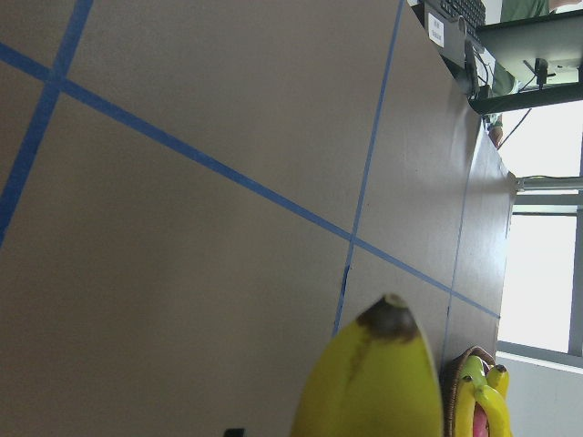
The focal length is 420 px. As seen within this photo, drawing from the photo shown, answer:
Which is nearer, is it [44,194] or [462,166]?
[44,194]

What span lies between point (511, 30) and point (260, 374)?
787mm

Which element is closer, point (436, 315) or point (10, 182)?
point (10, 182)

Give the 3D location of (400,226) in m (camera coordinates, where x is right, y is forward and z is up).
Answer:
(0.174, 0.679, -0.010)

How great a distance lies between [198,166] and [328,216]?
0.672 feet

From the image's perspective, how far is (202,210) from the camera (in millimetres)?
377

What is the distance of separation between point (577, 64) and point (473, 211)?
40.5 cm

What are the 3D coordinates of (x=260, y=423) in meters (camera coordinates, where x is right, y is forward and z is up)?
(-0.032, 0.444, -0.214)

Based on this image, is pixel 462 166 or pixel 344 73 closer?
pixel 344 73

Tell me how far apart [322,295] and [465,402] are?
0.438m

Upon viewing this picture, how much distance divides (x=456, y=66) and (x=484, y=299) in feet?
1.844

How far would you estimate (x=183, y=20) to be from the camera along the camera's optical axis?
355 mm

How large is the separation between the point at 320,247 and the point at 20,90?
1.125ft

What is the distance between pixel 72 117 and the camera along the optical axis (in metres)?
0.289

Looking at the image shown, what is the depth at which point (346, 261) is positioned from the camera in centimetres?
56.0

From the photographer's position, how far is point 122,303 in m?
0.322

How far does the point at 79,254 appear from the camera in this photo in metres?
0.296

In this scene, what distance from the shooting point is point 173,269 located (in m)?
0.355

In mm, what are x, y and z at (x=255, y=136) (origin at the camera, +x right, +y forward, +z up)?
(-36, 424, 84)

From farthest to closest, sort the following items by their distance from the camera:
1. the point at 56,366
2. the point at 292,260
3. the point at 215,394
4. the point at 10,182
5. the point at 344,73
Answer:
the point at 344,73, the point at 292,260, the point at 215,394, the point at 56,366, the point at 10,182

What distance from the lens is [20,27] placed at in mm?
263

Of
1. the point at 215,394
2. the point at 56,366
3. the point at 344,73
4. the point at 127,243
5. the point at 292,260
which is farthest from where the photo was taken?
the point at 344,73

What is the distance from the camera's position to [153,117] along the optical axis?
0.336 m
